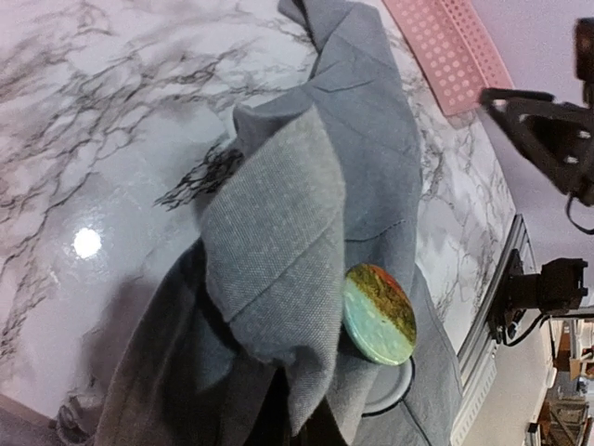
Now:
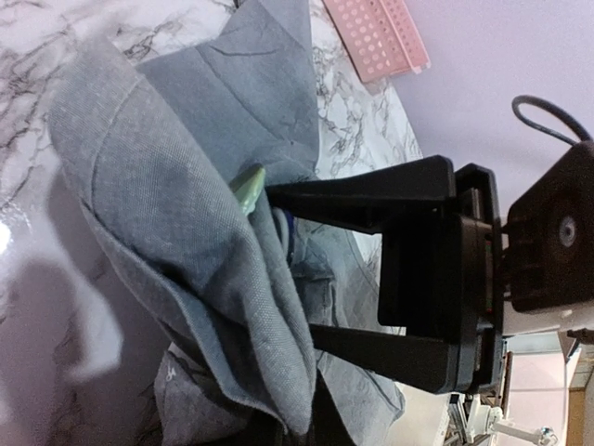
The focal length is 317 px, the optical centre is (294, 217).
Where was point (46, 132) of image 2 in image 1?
[106, 144]
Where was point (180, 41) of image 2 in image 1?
[244, 68]
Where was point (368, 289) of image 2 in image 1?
[435, 336]
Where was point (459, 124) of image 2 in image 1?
hidden
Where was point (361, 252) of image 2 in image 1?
[430, 294]
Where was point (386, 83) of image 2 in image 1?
[472, 117]
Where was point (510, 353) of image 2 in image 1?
[590, 419]
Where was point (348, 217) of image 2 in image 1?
moved
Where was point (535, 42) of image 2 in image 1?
out of view
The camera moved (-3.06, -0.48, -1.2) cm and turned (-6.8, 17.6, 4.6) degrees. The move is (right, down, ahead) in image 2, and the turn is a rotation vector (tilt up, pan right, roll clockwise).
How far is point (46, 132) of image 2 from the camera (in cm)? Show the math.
Match in image 1: (106, 144)
Lens distortion: too large to triangulate
Depth by eye ≈ 13.3 cm
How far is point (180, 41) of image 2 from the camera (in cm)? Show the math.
Match in image 1: (244, 68)
Lens distortion: too large to triangulate
Depth by eye ≈ 20.8 cm
